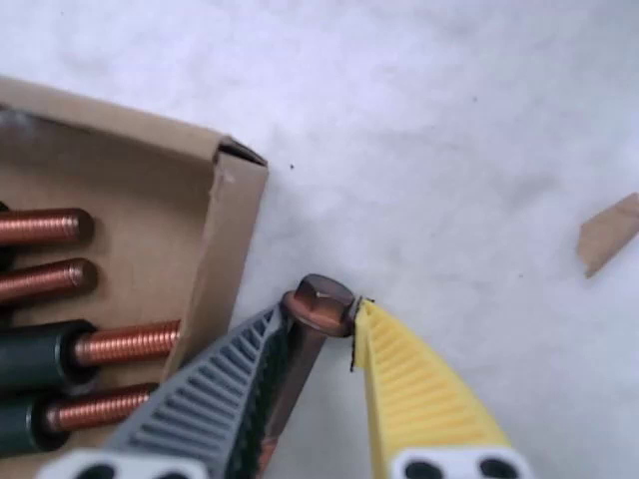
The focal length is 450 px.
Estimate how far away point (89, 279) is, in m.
0.151
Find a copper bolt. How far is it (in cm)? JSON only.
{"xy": [318, 305], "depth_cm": 11.9}
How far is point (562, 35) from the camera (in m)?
0.120
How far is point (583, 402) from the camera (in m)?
0.141
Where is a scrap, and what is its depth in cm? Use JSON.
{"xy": [610, 235], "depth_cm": 12.9}
